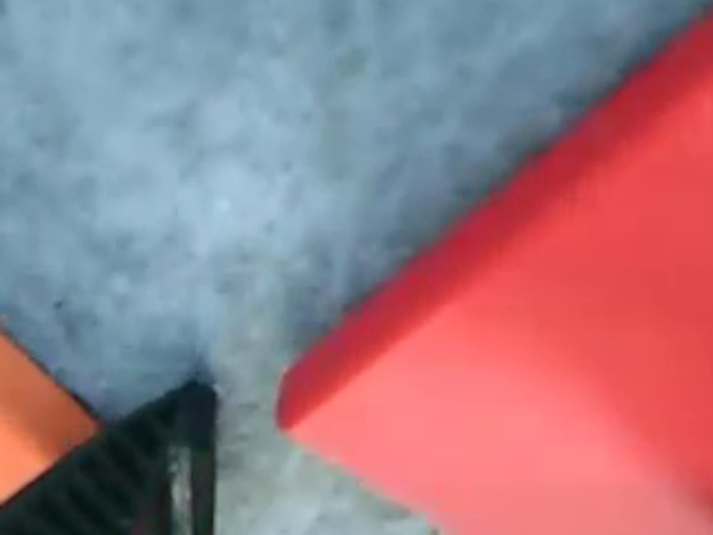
[INFO] true distance point [396, 478] to point [320, 38]: 5 centimeters
[INFO] excess range of point [396, 478] relative to point [320, 38]: 2 centimeters
[INFO] point [598, 192] depth estimate: 8 centimeters
[INFO] point [509, 94] distance from viewpoint: 9 centimeters
